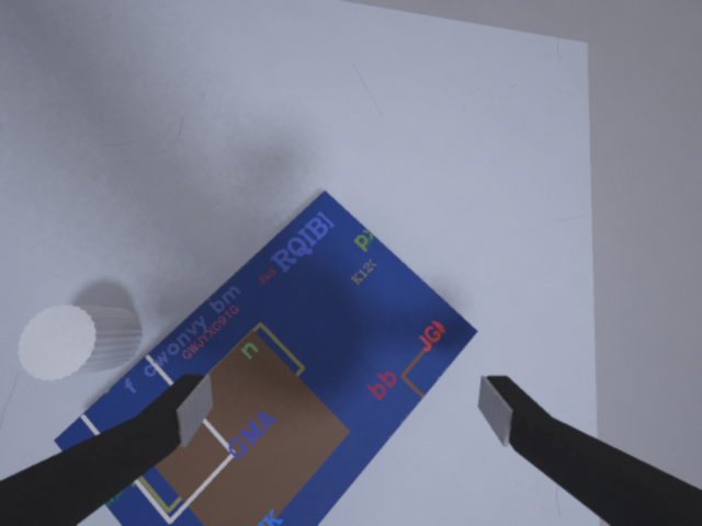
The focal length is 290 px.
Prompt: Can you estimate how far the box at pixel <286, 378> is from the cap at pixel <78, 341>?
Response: 9.5 centimetres

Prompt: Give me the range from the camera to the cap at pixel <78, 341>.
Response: 13.0 centimetres

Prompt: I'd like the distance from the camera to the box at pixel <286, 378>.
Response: 13.9 centimetres

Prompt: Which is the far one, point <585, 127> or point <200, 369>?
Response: Point <585, 127>

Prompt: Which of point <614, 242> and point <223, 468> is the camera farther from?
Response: Point <614, 242>

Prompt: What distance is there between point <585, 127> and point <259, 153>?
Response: 22.7 centimetres

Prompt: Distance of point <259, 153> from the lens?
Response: 18.7 centimetres

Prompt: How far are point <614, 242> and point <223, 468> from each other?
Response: 142.4 centimetres

